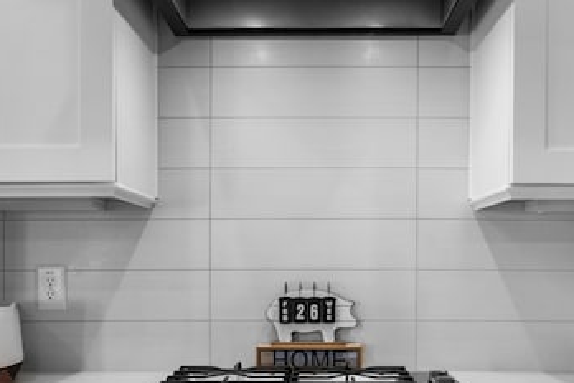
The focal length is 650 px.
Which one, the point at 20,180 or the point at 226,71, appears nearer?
the point at 20,180

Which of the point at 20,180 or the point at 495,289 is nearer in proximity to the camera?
the point at 20,180

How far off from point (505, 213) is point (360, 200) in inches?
15.4

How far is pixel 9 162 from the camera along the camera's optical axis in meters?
1.38

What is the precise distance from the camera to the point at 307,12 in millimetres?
1737

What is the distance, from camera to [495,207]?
5.70ft

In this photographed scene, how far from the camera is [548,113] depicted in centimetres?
141

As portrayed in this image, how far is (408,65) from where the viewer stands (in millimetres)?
1794

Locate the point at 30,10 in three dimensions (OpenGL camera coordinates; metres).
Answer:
(-0.54, 0.38, -1.39)

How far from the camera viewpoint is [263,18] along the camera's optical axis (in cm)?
174

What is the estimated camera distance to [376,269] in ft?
5.80

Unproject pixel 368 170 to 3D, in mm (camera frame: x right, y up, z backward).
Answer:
(222, 55, -1785)

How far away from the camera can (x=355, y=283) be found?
5.80 feet

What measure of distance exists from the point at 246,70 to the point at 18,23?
2.01ft

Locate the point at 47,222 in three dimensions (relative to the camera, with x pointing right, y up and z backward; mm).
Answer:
(-653, -84, -1755)

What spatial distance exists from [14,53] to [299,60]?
0.74 m

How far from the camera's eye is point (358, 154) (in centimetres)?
179

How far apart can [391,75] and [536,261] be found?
64 centimetres

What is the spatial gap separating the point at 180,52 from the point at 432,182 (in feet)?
2.53

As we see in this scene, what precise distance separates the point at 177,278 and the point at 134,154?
0.39 meters
